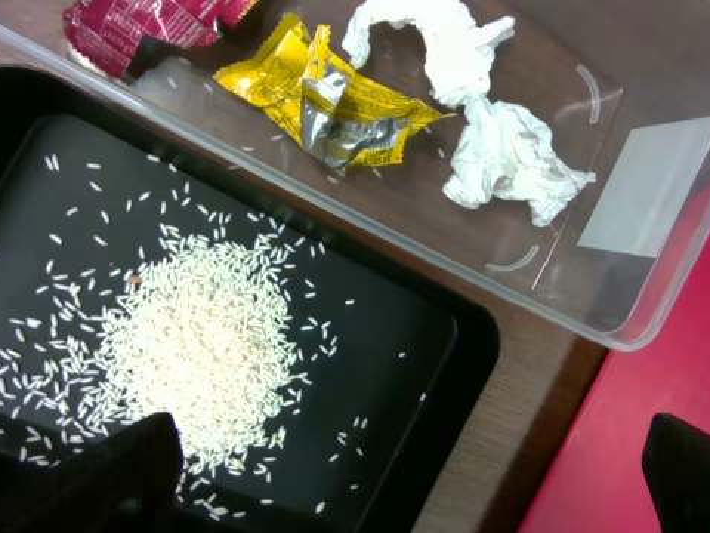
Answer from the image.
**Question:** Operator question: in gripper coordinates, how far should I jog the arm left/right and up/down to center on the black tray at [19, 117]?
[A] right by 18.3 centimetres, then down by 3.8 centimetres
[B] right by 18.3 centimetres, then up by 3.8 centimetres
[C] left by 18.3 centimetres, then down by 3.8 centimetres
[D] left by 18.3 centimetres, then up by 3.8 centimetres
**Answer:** [D]

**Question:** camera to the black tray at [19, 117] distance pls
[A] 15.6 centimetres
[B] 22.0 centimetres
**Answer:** [B]

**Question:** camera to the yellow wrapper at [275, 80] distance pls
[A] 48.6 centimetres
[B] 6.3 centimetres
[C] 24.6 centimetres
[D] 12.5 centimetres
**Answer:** [C]

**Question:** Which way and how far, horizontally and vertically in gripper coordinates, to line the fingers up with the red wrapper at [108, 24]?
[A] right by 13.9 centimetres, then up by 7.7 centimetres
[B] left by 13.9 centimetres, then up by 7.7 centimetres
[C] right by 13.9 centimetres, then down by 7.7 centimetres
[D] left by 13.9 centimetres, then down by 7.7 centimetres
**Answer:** [B]

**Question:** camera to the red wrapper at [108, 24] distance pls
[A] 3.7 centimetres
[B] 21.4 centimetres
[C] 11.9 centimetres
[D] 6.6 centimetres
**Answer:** [B]

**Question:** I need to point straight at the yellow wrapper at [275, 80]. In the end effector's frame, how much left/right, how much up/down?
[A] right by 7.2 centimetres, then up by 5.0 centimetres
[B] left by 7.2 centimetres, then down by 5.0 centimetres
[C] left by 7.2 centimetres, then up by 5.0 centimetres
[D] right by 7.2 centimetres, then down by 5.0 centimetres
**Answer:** [C]

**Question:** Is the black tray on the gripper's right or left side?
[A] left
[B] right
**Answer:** [A]

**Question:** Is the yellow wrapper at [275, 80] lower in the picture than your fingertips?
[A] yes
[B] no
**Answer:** [B]

